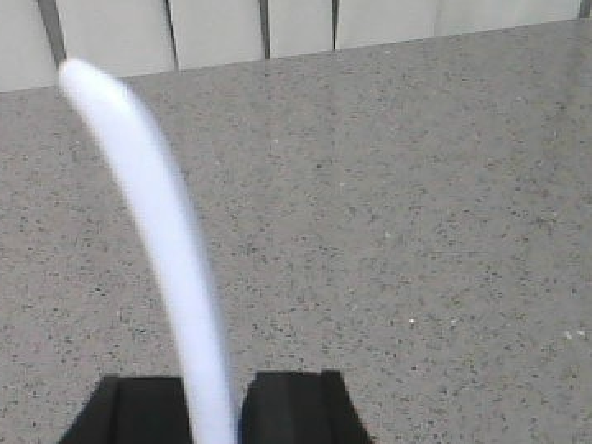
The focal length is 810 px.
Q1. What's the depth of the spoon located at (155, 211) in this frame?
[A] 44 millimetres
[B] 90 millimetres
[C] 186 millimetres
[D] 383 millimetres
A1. [B]

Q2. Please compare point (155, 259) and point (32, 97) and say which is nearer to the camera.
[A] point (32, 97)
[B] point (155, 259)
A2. [B]

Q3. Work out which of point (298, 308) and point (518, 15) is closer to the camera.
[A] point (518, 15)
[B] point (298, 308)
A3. [B]

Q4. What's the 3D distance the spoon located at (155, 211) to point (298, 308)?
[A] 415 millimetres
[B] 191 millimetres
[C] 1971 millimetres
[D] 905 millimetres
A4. [A]

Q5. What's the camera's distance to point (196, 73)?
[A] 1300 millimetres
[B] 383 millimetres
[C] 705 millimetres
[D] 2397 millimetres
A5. [C]

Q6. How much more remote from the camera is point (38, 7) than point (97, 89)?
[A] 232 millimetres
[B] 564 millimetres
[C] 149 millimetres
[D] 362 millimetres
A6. [B]

